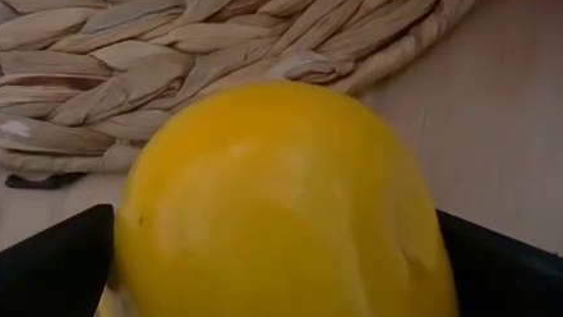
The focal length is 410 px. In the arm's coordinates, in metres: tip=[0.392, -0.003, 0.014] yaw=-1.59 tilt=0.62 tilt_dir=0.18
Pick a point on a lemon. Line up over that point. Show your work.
Lemon: pixel (277, 237)
Spot straight below the gripper: (270, 228)
Offset right in the image ≈ 0.003 m
Offset up in the image ≈ -0.004 m
Image right, in the arm's axes = (cos(yaw), sin(yaw)) = (cos(-1.59), sin(-1.59)) = (-0.019, -1.000)
Image up, in the arm's axes = (-sin(yaw), cos(yaw)) = (1.000, -0.019)
Move = offset right * image right + offset up * image up = 0.003 * (-0.019, -1.000) + (-0.004) * (1.000, -0.019) = (-0.004, -0.003) m
Goal = tip + move = (0.392, -0.003) + (-0.004, -0.003) = (0.388, -0.006) m
Length of the move = sqrt((-0.004)^2 + (-0.003)^2) = 0.005 m
Lined up before the move (within 0.02 m)? 0.005 < 0.02, so yes
